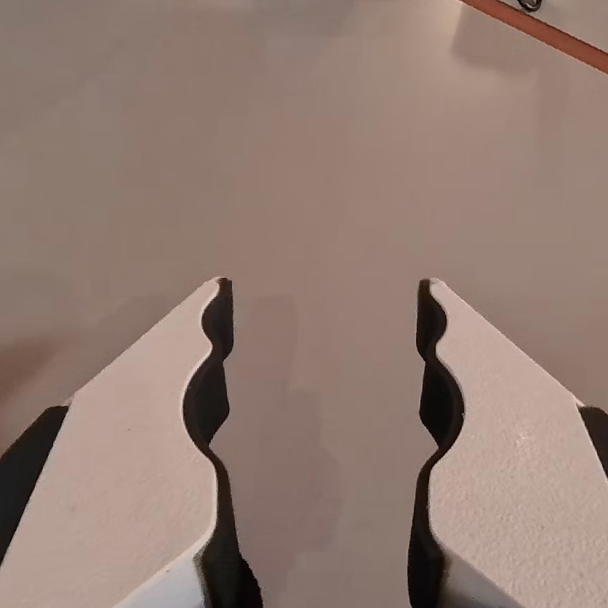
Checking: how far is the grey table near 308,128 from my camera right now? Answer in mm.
302 mm
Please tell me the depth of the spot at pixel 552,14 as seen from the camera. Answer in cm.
38.2 cm
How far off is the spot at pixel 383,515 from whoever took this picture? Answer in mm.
199 mm
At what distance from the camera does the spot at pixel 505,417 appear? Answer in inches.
3.5 in
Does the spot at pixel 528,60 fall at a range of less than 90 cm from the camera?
Yes
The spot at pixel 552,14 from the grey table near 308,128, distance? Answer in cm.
20.2 cm
